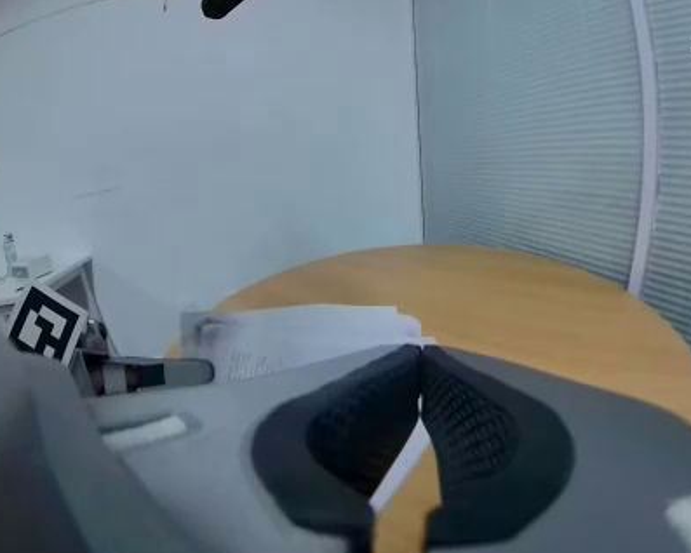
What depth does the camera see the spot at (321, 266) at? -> 87.5cm
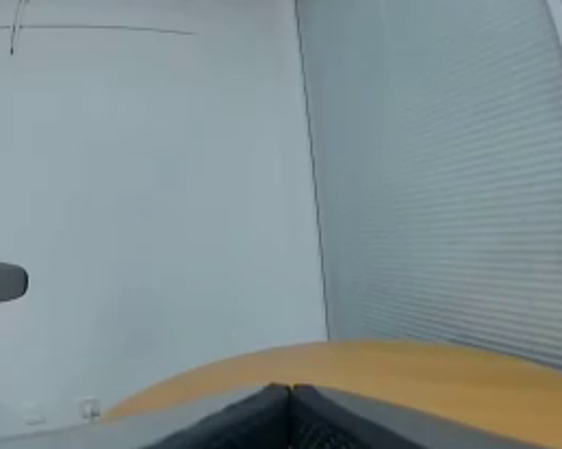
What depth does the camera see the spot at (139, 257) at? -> 143.3cm
